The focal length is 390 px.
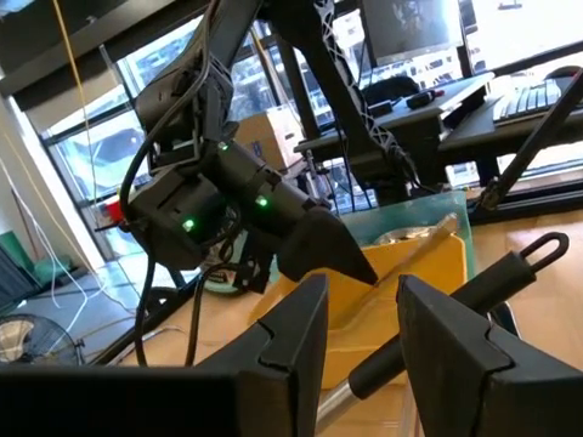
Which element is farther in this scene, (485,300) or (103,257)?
(103,257)

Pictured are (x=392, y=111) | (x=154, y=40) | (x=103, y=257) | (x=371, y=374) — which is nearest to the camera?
(x=371, y=374)

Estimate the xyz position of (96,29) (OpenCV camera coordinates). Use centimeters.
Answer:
(-175.8, -171.3, 370.8)

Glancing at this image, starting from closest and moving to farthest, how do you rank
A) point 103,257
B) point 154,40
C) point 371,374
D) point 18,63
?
point 371,374, point 154,40, point 18,63, point 103,257

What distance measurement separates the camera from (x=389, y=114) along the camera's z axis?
1.07 meters

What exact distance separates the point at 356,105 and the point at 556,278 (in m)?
0.34

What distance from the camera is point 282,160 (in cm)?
220.3

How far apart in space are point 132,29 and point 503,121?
12.143ft

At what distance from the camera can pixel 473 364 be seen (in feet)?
0.20

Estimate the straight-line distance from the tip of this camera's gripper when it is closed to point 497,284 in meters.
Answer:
0.10

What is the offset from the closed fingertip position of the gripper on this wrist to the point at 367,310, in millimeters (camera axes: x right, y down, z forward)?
(69, 86, 342)

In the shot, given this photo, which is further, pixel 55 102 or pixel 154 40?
pixel 55 102

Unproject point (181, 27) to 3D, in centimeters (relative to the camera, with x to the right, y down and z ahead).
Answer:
(-95.1, -166.9, 351.5)

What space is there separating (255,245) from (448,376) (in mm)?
291

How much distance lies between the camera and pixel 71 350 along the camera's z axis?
230.3cm

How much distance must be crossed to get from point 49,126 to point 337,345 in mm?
4850

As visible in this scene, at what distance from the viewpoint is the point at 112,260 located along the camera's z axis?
15.225 feet

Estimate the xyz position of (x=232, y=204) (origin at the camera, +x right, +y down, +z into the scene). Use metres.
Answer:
(-0.049, -0.012, 0.341)

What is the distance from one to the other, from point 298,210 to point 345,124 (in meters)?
0.28

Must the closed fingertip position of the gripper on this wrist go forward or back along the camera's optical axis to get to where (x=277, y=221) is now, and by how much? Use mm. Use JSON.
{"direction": "forward", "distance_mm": 232}

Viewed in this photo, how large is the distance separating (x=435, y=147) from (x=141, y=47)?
3.56 m

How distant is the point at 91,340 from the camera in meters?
2.90

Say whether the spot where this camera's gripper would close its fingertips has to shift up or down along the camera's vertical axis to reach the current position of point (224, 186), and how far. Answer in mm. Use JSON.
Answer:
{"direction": "up", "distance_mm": 47}

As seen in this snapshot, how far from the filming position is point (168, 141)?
340 millimetres

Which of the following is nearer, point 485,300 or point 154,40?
point 485,300

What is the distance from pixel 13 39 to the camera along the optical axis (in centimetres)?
399.0

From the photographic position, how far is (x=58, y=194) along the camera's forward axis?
4420 mm
